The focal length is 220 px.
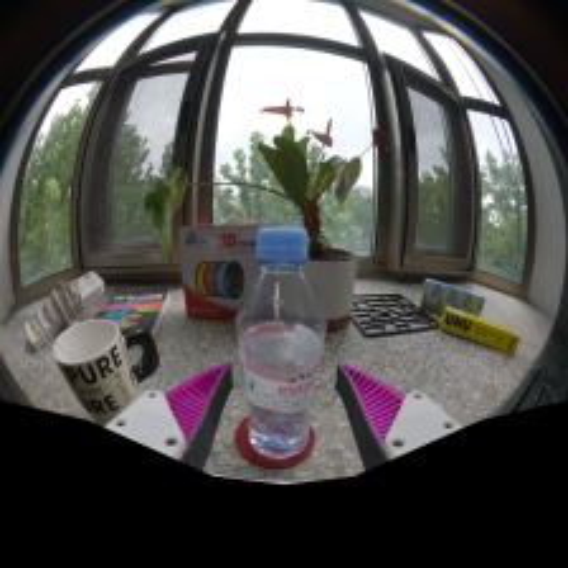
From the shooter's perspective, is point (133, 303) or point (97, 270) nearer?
point (133, 303)

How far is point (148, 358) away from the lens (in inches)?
8.52

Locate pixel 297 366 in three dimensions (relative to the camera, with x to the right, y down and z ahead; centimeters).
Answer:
(0.8, 5.1, 13.0)

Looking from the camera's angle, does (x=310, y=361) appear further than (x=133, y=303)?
No

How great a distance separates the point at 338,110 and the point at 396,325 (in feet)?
2.687

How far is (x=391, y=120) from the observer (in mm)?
629

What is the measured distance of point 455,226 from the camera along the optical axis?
82.7 cm

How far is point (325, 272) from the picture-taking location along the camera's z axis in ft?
1.324

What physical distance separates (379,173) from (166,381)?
3.022 feet

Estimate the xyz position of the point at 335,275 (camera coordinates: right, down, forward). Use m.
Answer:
(0.097, -0.015, 0.409)

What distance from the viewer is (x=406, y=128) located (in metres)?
0.595

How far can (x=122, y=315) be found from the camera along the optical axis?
40.8 centimetres

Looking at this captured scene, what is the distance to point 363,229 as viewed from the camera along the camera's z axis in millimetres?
827

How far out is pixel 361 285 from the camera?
760 millimetres

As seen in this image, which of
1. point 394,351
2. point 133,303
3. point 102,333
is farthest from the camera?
point 133,303

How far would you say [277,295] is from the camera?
0.427 ft

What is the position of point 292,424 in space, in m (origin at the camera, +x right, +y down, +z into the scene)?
(0.007, 0.115, 0.154)

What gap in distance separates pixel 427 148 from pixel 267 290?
105.9 cm

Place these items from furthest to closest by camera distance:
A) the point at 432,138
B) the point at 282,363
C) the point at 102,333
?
1. the point at 432,138
2. the point at 102,333
3. the point at 282,363

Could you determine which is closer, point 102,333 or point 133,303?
point 102,333

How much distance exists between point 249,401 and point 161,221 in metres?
0.372

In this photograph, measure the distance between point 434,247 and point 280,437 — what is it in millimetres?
1029

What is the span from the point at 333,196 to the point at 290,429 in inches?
30.64
